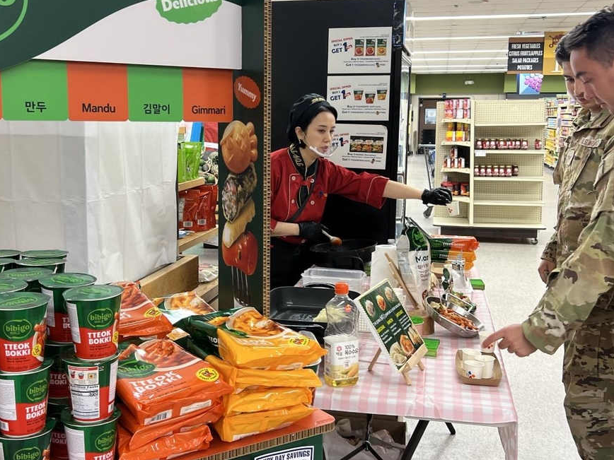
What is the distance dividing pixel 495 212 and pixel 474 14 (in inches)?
239

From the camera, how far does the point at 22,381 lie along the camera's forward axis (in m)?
1.15

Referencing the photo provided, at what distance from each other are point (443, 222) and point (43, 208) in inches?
296

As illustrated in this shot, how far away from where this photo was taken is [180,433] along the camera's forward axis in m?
1.35

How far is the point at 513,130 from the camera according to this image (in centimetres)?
888

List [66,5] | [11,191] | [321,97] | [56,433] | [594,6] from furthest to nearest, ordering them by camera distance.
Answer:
[594,6]
[321,97]
[11,191]
[66,5]
[56,433]

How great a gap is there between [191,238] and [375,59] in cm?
174

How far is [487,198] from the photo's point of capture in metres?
9.04

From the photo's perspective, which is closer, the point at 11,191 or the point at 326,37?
the point at 11,191

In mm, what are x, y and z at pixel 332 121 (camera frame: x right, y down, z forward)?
(143, -618, 3405)

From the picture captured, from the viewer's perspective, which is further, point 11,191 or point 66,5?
point 11,191

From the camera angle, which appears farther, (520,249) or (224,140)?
(520,249)

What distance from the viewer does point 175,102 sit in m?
1.79

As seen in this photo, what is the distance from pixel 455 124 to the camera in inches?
359

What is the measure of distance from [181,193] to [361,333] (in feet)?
5.97

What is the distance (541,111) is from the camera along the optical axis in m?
8.33

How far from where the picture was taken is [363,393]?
1.96 m

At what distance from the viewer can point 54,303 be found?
50.9 inches

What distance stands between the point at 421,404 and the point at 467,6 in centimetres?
1188

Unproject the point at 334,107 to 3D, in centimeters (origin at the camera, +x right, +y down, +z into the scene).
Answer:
(17, -77, 375)

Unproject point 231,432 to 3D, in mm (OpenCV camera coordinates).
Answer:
(-177, 475, 1417)

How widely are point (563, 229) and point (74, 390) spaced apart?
236 centimetres

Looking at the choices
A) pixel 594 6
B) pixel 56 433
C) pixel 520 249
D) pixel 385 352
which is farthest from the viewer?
pixel 594 6
